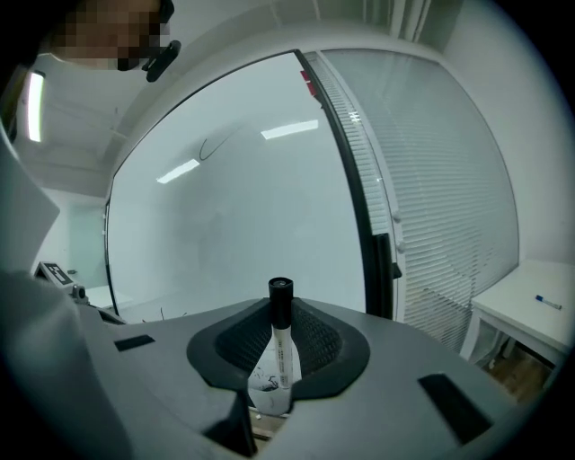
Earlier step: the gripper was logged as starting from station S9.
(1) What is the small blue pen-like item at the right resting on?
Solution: A white table
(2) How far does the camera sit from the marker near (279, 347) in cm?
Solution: 9.8
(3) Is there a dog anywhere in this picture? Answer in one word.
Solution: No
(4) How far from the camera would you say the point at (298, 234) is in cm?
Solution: 18.8
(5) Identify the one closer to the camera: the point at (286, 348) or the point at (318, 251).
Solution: point at (286, 348)
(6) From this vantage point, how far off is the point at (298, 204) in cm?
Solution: 19.0
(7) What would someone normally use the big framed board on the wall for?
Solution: It is used for writing and drawing with erasable markers.
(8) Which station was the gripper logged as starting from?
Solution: Station S9
